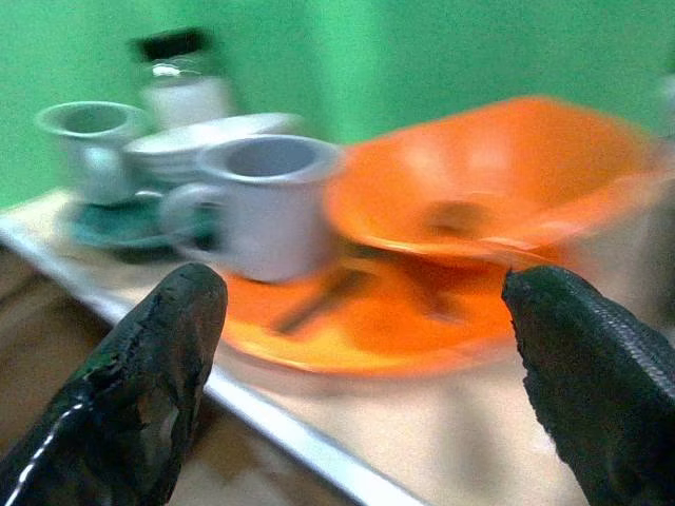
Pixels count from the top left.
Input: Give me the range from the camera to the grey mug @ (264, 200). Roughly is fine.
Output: about 25 cm
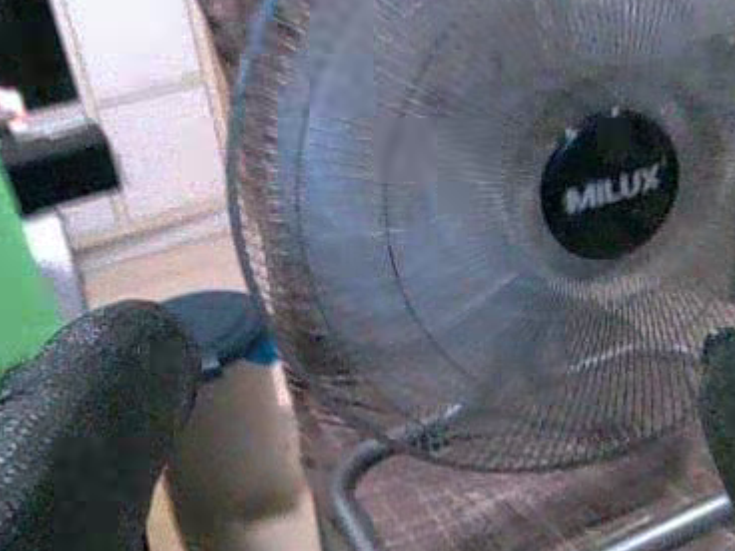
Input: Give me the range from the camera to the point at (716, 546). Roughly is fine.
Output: about 60 cm
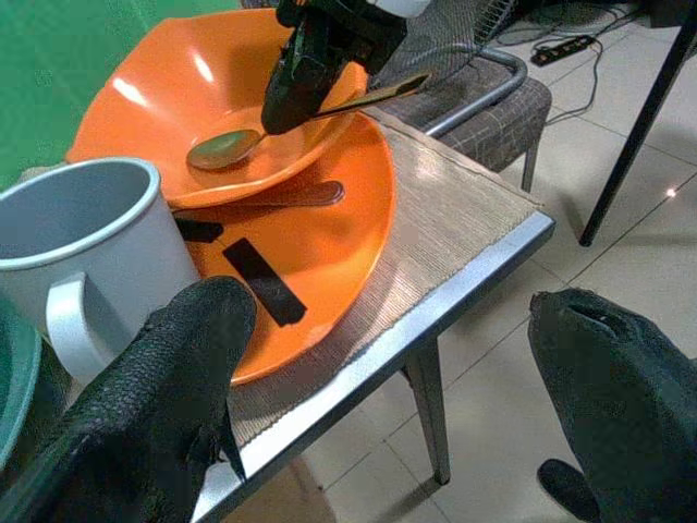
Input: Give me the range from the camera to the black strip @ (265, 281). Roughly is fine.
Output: about 26 cm
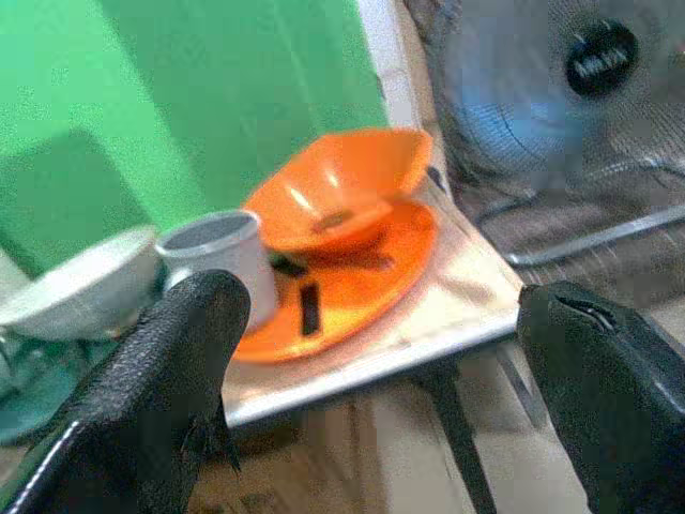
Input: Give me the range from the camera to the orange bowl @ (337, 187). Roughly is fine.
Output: about 47 cm
